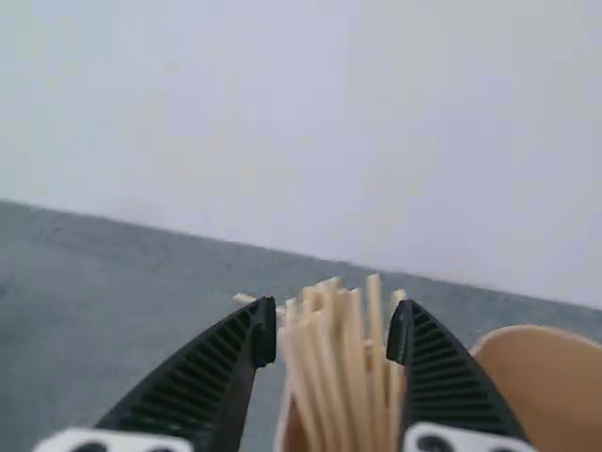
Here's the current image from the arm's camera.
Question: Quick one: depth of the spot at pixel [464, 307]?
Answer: 45.6 cm.

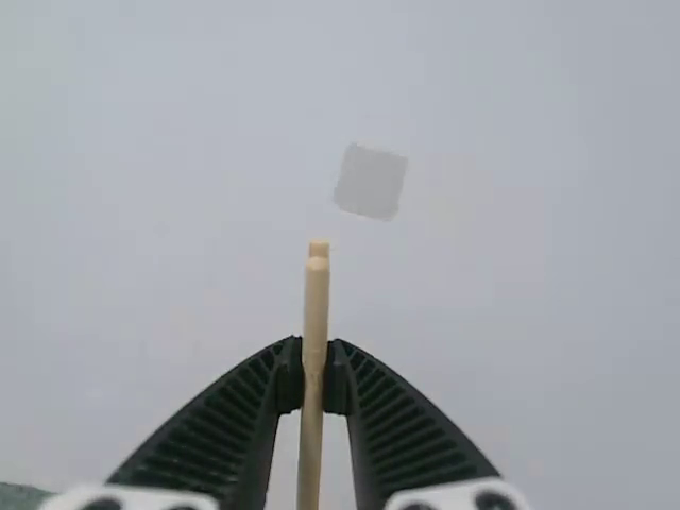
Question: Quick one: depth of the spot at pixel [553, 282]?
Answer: 43.4 cm.

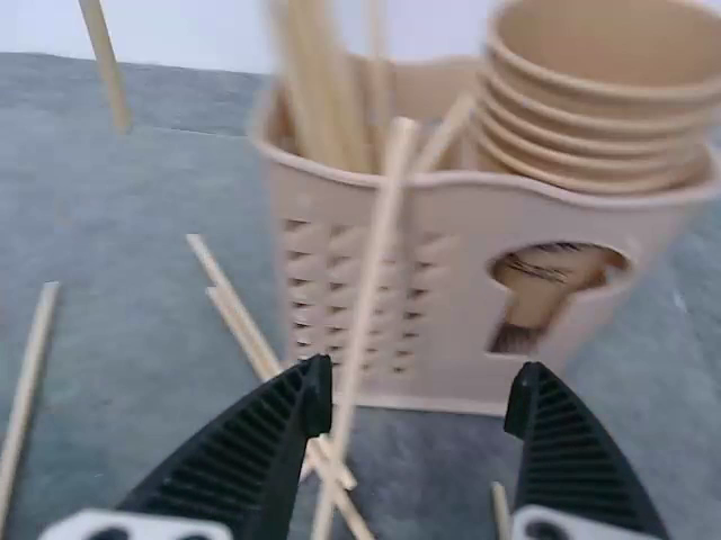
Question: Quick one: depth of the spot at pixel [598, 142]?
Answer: 14.5 cm.

